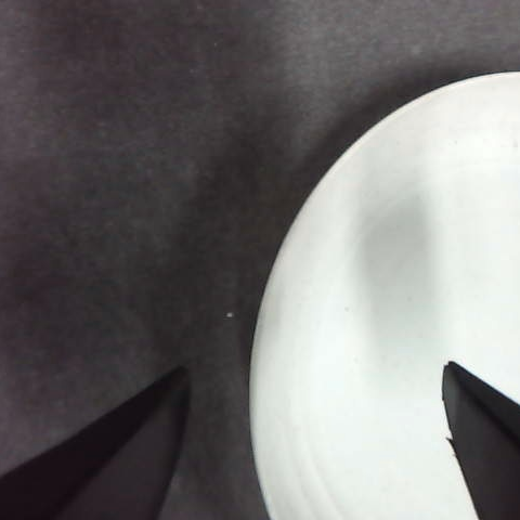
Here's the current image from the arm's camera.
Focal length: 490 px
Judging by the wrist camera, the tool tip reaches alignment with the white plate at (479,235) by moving up.
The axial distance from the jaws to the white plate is 7.8 cm.
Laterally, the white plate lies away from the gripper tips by 6.2 cm to the right.
